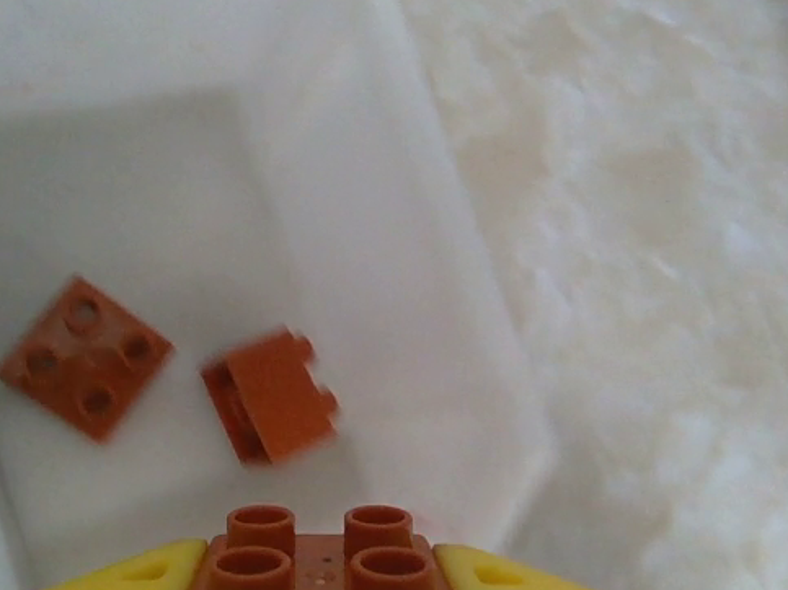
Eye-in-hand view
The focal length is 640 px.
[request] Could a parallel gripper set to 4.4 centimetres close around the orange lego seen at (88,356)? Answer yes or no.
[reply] Yes.
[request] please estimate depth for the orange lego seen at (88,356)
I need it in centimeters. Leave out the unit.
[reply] 15.8
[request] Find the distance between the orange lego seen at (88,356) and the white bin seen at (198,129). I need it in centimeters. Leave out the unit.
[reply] 8.6
